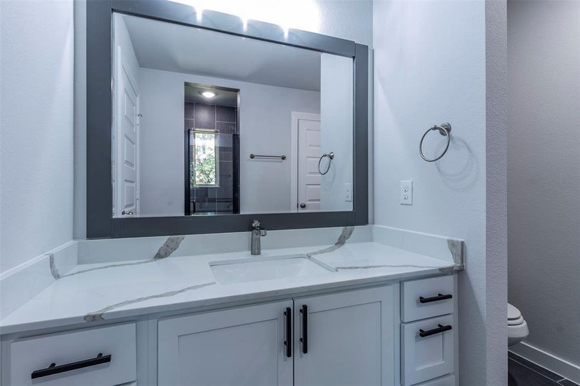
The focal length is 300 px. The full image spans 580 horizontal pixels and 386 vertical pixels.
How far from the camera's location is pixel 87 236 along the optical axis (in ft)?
3.89

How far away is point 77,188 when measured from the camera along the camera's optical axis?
1174 millimetres

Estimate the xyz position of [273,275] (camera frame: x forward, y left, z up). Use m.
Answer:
(1.27, 0.07, -0.35)

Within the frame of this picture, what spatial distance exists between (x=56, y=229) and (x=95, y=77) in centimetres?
62

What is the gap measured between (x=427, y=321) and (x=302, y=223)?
0.71 m

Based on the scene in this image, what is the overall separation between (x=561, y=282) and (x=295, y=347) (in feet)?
5.87

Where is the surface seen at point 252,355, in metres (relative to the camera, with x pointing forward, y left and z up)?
(0.87, 0.11, -0.48)

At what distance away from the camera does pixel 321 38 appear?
5.20 feet

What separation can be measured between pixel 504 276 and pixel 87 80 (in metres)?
1.77

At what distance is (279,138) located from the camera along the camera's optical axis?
1521 mm

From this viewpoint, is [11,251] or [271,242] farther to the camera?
[271,242]

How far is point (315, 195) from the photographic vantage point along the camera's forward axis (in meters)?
1.59

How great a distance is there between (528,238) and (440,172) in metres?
1.17

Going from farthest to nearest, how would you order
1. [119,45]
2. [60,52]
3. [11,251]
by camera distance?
[119,45] → [60,52] → [11,251]

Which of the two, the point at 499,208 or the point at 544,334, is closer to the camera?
the point at 499,208

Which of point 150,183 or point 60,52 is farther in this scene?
point 150,183

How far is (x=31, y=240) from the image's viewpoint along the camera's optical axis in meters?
0.85

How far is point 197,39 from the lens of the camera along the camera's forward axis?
138 centimetres

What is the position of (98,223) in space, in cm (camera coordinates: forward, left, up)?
(120, 77, -12)

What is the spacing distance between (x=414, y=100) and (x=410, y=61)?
0.65ft

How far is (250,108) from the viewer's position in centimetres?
147

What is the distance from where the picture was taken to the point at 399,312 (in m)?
1.09

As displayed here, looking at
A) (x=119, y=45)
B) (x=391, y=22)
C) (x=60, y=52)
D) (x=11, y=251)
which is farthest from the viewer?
(x=391, y=22)
